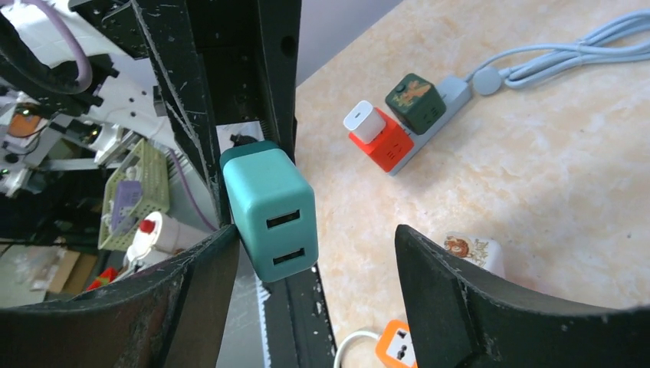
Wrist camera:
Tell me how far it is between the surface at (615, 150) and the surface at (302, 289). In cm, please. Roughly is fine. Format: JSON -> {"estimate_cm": 44}
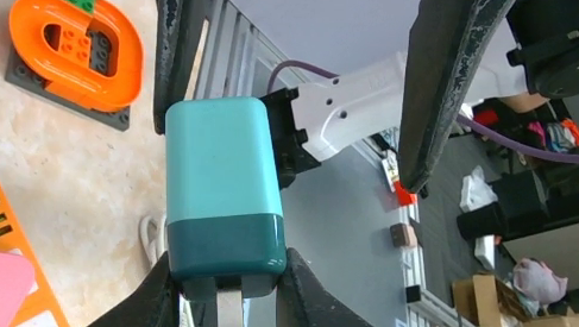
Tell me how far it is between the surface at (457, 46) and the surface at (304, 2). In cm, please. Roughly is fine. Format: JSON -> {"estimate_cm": 69}
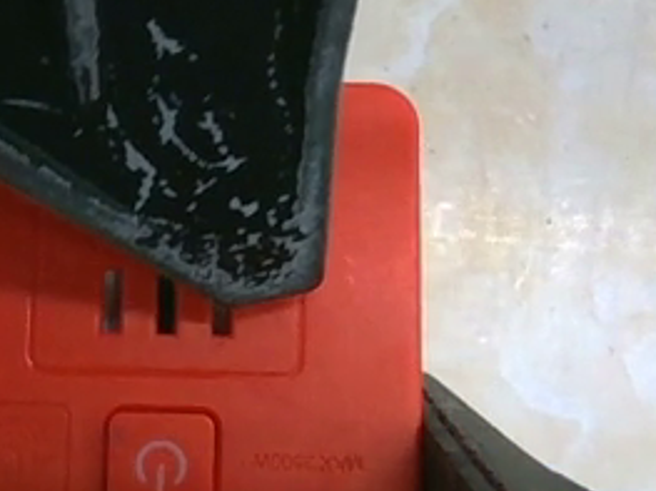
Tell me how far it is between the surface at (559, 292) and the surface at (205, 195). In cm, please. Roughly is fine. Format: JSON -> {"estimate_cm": 14}
